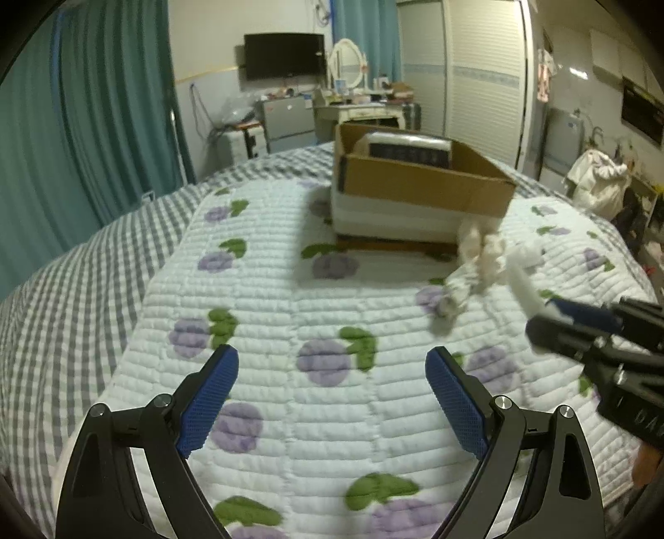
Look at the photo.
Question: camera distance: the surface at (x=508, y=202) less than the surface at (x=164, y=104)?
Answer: Yes.

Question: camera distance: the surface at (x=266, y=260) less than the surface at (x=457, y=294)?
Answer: No.

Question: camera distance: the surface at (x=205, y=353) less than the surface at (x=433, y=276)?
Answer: Yes.

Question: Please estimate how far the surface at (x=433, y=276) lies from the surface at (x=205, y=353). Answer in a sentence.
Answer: The Euclidean distance from the surface at (x=433, y=276) to the surface at (x=205, y=353) measures 24.4 cm.

